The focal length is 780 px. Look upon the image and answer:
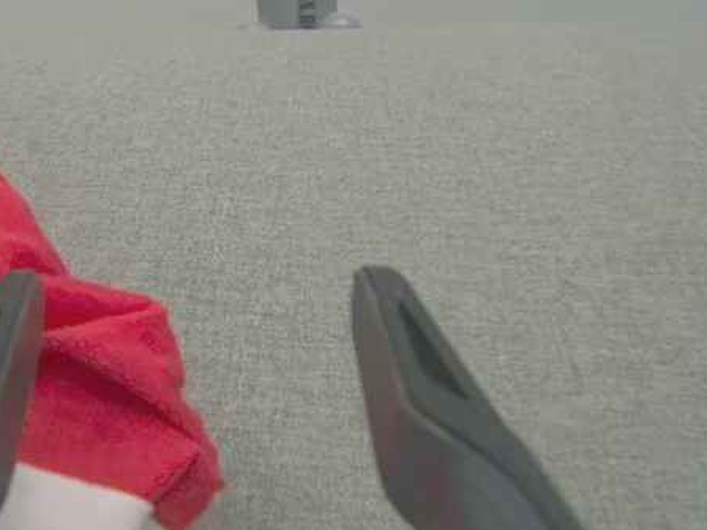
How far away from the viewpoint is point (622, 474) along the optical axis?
6.83 inches

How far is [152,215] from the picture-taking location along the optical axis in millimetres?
232

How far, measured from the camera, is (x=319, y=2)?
66.2 cm

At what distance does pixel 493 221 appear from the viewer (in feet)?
0.77

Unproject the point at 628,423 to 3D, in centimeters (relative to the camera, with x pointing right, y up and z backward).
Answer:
(5.7, -3.3, -18.3)

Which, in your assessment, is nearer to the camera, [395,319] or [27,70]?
[395,319]

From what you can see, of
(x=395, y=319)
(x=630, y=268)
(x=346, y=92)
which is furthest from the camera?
(x=346, y=92)

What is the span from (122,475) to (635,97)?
0.25 metres

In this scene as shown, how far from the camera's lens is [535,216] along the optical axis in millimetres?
238

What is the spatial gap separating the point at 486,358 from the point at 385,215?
0.06 m

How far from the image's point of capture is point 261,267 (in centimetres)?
21.6

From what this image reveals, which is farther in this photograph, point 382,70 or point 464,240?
point 382,70

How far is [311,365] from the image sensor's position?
0.19 meters

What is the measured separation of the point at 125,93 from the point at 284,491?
0.643 ft

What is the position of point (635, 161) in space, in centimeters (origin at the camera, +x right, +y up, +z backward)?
(8.5, 3.2, -26.3)

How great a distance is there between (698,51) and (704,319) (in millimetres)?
168

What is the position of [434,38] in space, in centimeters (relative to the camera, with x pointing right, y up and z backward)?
(3.5, 10.1, -36.0)

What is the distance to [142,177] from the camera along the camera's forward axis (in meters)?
0.25

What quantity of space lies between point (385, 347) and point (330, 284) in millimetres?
118

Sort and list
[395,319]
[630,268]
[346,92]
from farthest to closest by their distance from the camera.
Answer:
[346,92]
[630,268]
[395,319]

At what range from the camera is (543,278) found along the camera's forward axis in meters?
0.22

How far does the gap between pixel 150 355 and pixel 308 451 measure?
6.2cm
